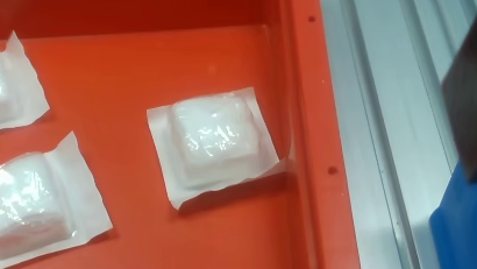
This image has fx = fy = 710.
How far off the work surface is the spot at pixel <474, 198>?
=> 70 mm.
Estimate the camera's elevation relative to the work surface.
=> 362 mm.
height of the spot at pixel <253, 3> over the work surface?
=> 23 mm.
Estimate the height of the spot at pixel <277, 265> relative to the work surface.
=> 0 mm.
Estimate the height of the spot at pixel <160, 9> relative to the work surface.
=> 23 mm.
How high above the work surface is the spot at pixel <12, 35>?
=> 19 mm.
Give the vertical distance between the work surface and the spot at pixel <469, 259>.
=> 42 mm.
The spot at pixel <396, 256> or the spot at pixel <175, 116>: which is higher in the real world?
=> The spot at pixel <175, 116>.
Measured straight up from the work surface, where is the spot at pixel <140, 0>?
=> 32 mm.
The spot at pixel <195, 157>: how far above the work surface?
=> 23 mm.
